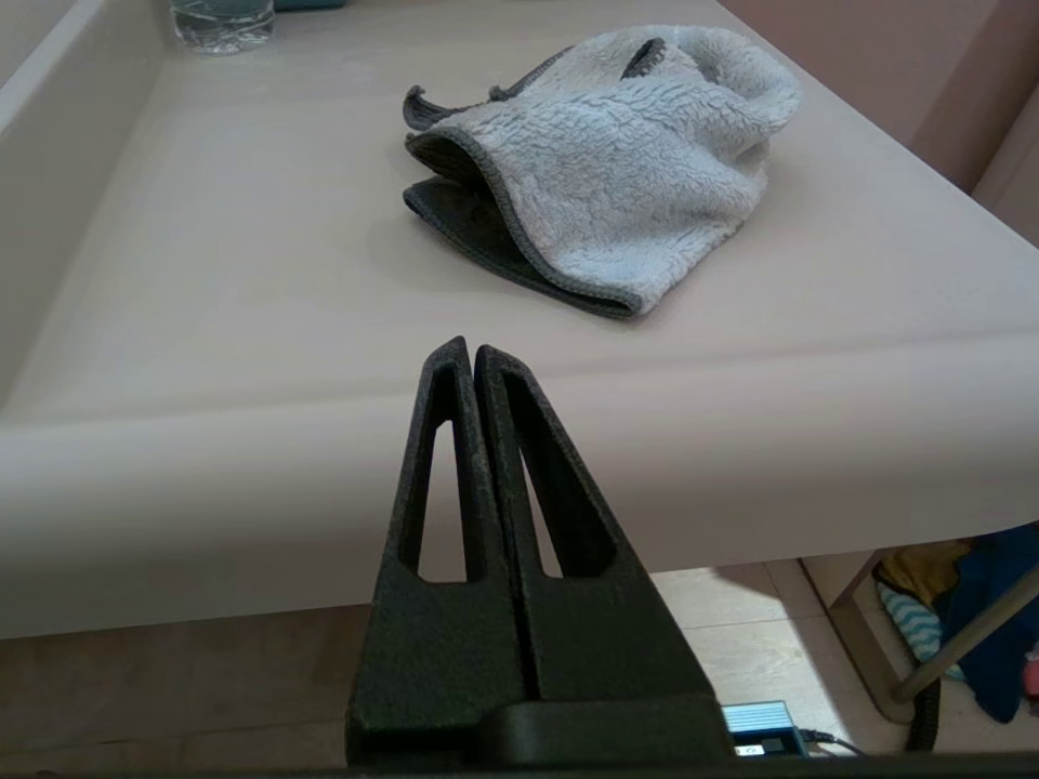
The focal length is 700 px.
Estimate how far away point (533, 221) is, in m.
0.24
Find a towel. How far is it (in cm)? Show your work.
Pixel: (601, 169)
Edge pixels: (434, 227), (778, 130)
Size in pixels = √((778 − 434)² + (227 − 130)²) = 357 px
True size ≈ 13.4 cm
Depth = focal length × true size / size in pixels = 700 × 13.4 / 357 = 26.3 cm
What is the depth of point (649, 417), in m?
0.21
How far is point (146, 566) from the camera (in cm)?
21.4
